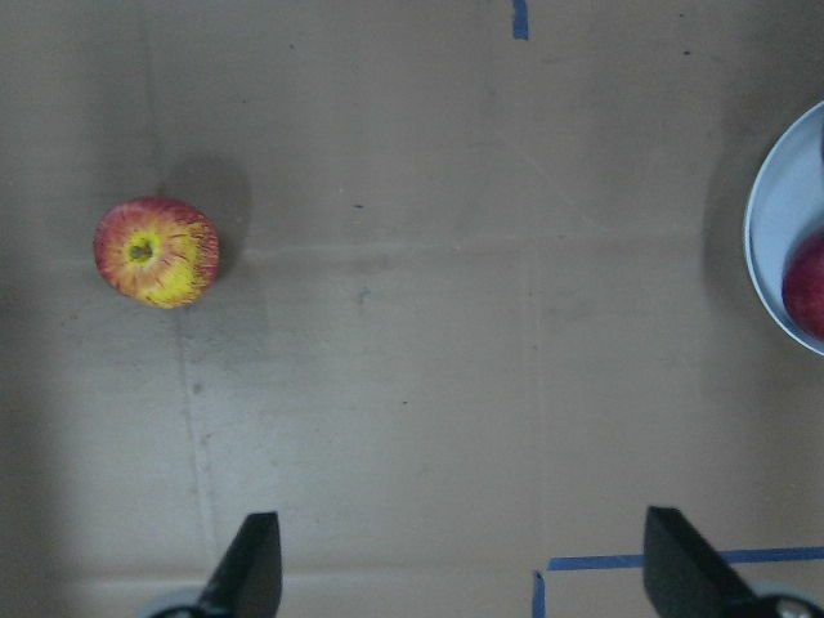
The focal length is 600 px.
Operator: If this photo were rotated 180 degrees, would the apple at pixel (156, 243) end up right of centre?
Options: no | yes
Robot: yes
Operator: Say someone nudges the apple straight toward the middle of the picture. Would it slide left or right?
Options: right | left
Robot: right
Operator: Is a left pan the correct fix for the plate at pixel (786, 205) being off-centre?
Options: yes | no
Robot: no
